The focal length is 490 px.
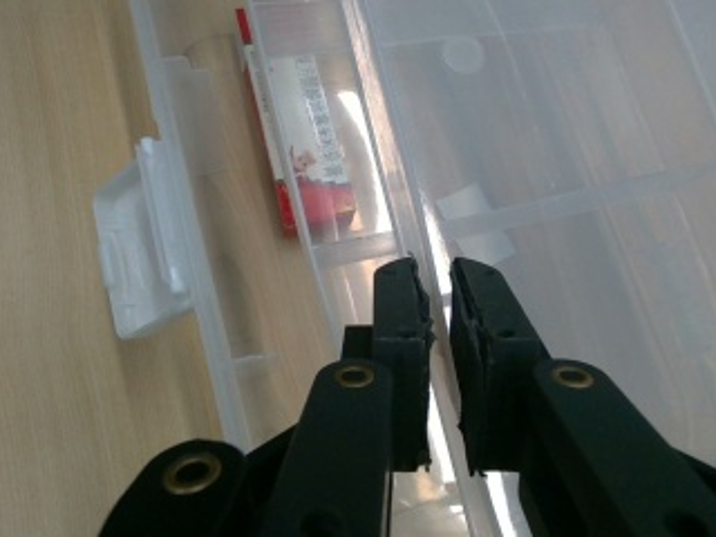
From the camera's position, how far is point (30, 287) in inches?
10.32

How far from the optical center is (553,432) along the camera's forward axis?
63 millimetres

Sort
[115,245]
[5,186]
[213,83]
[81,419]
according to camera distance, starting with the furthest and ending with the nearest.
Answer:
[213,83]
[5,186]
[81,419]
[115,245]

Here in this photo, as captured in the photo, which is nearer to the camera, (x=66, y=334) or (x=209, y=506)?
(x=209, y=506)

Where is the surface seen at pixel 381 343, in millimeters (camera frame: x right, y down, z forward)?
(4, 12, 80)

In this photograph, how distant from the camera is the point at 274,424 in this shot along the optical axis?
0.856ft

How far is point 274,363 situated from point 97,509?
0.346 feet

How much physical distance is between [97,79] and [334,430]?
310mm

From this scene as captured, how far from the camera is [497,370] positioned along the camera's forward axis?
0.252 feet

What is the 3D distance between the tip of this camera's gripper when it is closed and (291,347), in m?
0.174

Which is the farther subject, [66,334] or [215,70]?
[215,70]

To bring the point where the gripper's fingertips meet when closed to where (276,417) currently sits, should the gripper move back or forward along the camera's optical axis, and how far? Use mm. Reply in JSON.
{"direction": "forward", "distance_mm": 151}

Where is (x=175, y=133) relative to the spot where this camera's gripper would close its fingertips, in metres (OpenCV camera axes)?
(-0.086, -0.058, 0.079)

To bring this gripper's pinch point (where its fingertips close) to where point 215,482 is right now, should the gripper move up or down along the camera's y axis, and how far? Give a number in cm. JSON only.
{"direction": "down", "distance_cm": 1.8}

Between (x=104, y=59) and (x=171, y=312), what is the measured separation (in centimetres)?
19.7

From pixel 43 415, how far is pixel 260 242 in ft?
0.446

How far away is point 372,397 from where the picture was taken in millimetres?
67

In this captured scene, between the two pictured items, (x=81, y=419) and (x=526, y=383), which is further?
(x=81, y=419)

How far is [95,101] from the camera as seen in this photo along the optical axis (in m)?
0.294

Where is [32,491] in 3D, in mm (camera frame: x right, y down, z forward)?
(-153, 105, 238)

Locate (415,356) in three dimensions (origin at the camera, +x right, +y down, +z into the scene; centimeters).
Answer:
(1.0, 1.5, 8.1)

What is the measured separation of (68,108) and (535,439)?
1.033 feet

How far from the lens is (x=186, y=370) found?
0.860ft

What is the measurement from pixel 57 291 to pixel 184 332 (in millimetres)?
68

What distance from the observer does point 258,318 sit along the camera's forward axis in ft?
0.900

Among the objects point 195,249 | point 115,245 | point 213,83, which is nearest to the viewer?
point 195,249

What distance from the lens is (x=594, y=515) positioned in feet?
0.174
